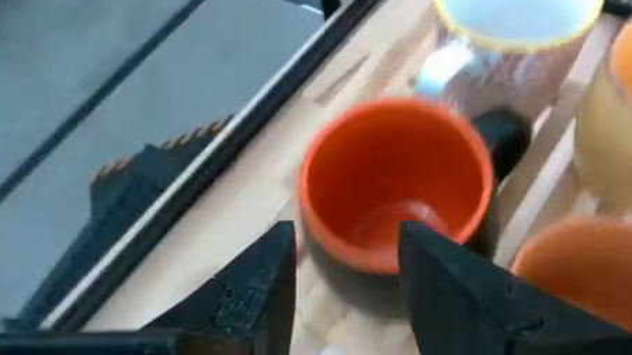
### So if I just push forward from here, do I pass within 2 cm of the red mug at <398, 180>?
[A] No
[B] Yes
A

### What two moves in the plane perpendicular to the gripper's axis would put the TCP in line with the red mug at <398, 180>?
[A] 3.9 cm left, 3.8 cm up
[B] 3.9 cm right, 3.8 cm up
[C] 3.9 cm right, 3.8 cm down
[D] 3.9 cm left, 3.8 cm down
C

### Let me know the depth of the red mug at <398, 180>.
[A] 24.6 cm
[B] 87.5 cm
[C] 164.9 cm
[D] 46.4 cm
A

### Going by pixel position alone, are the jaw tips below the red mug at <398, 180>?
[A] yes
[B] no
A

